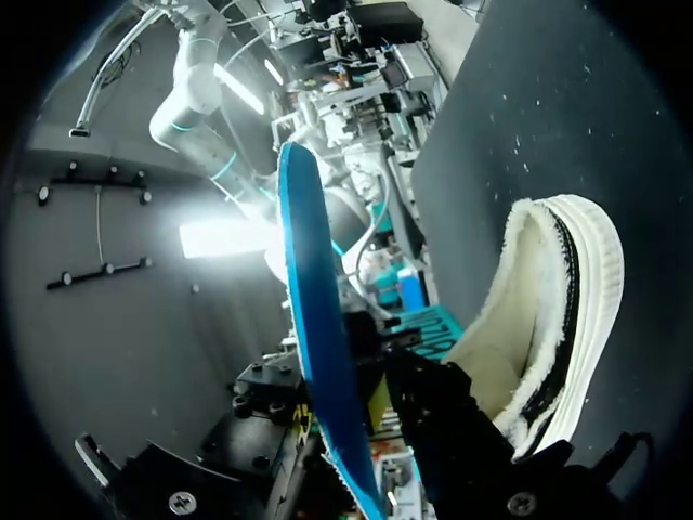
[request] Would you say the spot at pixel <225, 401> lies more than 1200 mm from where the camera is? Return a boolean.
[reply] True
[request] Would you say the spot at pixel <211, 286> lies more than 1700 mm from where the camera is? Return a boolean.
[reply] True
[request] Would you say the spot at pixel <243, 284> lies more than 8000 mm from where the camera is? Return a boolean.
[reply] False
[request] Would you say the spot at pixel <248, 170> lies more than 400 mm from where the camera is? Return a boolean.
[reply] True
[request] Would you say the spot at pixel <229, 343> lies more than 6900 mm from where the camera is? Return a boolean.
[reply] False
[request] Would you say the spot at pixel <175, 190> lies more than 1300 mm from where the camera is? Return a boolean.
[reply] True
